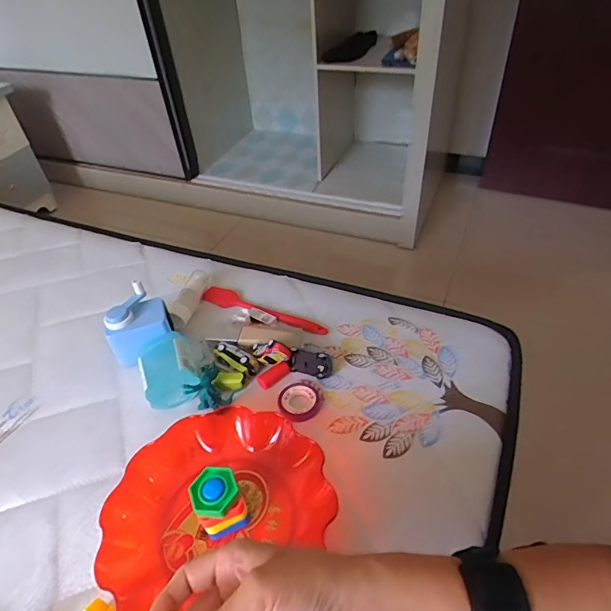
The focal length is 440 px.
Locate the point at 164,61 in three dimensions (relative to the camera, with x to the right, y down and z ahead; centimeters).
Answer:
(-40.4, -69.7, 125.6)

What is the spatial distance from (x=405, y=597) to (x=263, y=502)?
20.1 centimetres

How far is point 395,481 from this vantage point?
1.465 feet

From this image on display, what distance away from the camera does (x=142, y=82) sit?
4.337 feet

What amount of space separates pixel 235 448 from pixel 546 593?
305 mm

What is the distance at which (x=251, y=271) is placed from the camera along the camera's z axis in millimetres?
717

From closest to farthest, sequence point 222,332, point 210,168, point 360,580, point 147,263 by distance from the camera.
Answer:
point 360,580 < point 222,332 < point 147,263 < point 210,168

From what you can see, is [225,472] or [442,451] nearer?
[225,472]

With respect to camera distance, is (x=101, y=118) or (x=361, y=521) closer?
(x=361, y=521)

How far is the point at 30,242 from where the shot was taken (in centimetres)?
77.9

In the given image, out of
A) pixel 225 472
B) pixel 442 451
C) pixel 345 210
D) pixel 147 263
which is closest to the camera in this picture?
pixel 225 472

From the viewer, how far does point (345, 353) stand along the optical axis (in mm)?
568

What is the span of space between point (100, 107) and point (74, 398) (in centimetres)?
126.9

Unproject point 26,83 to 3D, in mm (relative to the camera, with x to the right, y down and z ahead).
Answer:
(-939, -748, 1478)

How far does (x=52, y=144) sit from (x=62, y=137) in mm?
59

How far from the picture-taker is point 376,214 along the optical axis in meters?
1.38

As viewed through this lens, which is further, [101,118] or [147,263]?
[101,118]

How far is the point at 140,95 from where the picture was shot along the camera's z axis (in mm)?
1360

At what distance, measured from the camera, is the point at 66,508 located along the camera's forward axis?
1.465 ft

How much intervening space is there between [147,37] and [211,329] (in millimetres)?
1011

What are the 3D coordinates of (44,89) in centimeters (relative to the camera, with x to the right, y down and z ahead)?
(-87.8, -72.7, 147.5)

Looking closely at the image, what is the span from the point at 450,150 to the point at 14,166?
4.788 ft

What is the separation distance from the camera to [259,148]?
1774 mm
